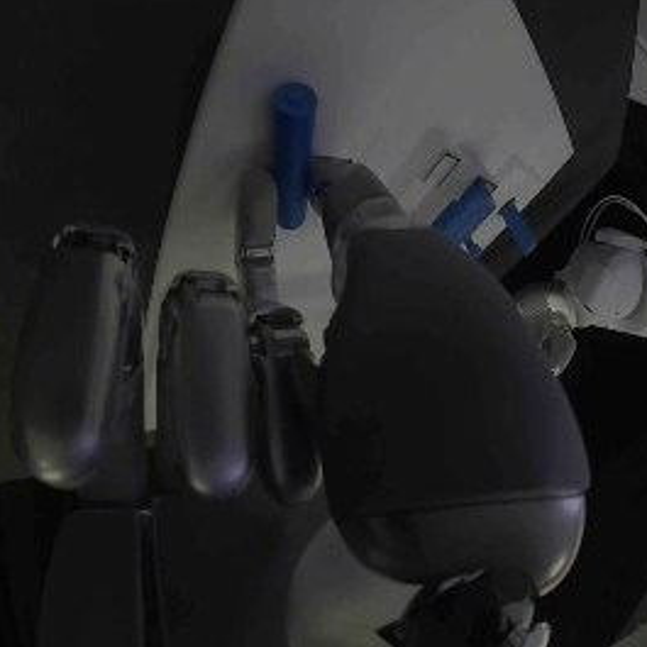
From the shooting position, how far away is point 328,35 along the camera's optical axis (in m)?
0.084

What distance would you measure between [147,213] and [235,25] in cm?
6.6

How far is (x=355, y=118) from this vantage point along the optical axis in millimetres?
116

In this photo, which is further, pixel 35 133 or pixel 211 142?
pixel 211 142

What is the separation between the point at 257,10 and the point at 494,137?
168mm

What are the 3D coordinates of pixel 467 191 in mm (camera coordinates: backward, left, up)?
(-174, -84, 59)

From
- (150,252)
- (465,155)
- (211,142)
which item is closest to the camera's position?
(211,142)

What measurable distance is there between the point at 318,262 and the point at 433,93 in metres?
0.098

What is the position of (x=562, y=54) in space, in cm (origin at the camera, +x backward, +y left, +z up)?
(-14.9, -15.7, 13.2)

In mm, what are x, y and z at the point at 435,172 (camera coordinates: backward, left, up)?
(-168, -63, 66)

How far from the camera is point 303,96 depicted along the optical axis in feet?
0.303

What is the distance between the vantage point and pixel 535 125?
196 mm

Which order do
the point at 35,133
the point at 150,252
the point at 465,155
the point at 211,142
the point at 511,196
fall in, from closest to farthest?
the point at 35,133, the point at 211,142, the point at 150,252, the point at 465,155, the point at 511,196

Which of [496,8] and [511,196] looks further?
[511,196]

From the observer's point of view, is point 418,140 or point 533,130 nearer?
point 418,140

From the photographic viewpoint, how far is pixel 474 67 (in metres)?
0.123

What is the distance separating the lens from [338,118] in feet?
0.370

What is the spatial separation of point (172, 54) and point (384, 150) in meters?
0.096

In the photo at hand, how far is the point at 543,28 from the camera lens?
0.122 meters

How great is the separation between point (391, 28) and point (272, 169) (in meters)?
0.061

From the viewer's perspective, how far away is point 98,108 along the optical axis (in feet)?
0.237

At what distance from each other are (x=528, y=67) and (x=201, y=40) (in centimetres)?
17.3

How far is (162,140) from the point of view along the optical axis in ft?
0.299
